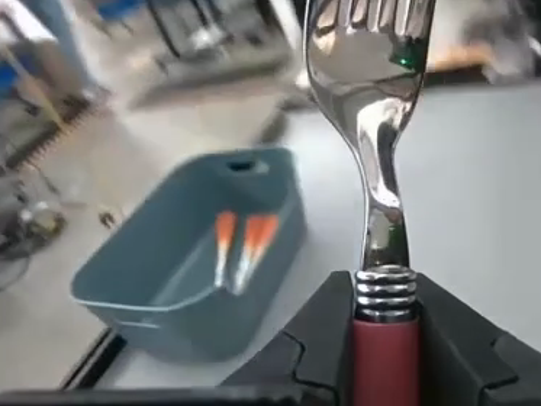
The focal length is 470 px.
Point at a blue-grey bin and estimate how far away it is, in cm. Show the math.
Position in the image: (145, 287)
Edge pixels: (130, 342), (293, 169)
Span in the image = sqrt((293 - 130)^2 + (342 - 169)^2) = 238 px
Real span ≈ 20.3 cm
Distance from the camera = focal length * real span / span in the image = 470 * 20.3 / 238 = 40.1 cm
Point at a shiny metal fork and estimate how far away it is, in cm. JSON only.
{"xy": [367, 23], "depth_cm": 9.3}
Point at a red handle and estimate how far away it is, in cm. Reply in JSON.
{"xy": [386, 403], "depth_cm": 8.2}
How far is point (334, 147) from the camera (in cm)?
57.7
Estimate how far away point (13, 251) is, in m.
2.540
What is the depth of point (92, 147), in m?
3.470
